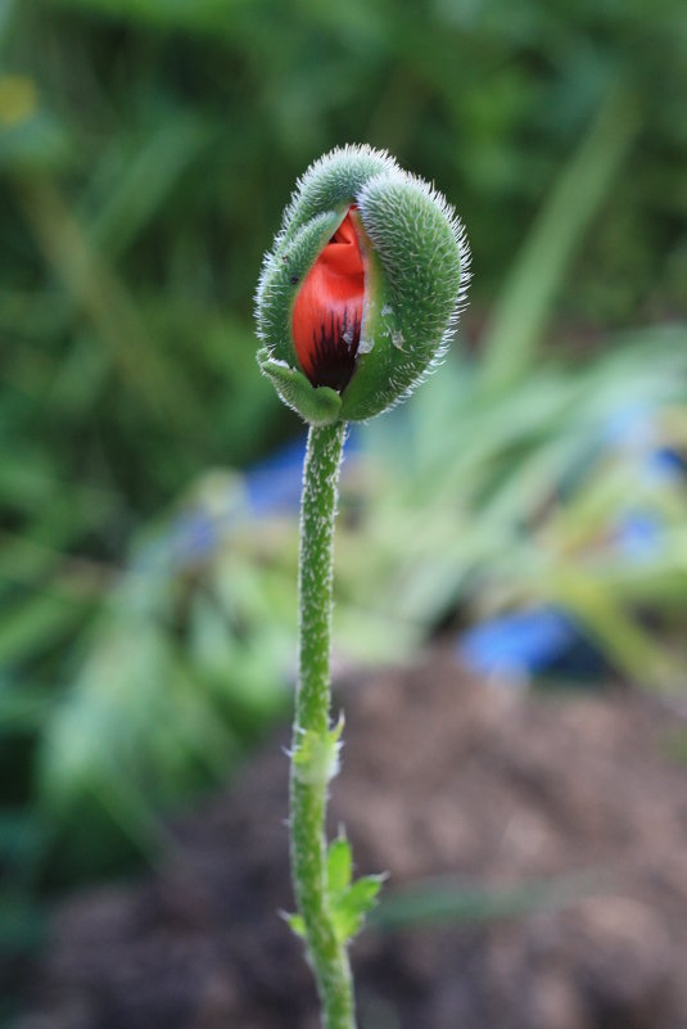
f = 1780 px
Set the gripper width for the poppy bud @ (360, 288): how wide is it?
0.9 inches
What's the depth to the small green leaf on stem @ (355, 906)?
8.5 inches
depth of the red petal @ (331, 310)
7.7 inches
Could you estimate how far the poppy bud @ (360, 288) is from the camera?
7.7 inches
